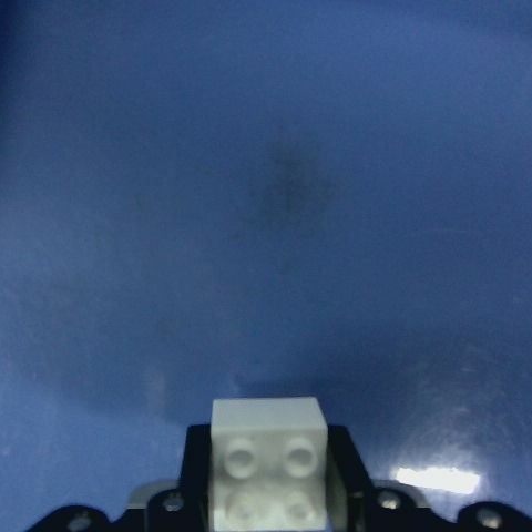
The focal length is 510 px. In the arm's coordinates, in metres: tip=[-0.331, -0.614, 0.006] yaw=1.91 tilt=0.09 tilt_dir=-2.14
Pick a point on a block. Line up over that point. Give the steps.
Block: at (267, 487)
Going straight down, the gripper lands at: (272, 451)
Error right in the image ~ -0.002 m
Error up in the image ~ -0.002 m
Image right, in the arm's axes = (cos(yaw), sin(yaw)) = (cos(1.91), sin(1.91)) = (-0.333, 0.943)
Image up, in the arm's axes = (-sin(yaw), cos(yaw)) = (-0.943, -0.333)
Move = error right * image right + error up * image up = -0.002 * (-0.333, 0.943) + (-0.002) * (-0.943, -0.333) = (0.003, -0.001) m
Goal = tip + move = (-0.331, -0.614) + (0.003, -0.001) = (-0.328, -0.615) m
Distance to move = sqrt(0.003**2 + (-0.001)**2) = 0.003 m
Lined up to begin with (within 0.02 m)? 0.003 < 0.02, so yes
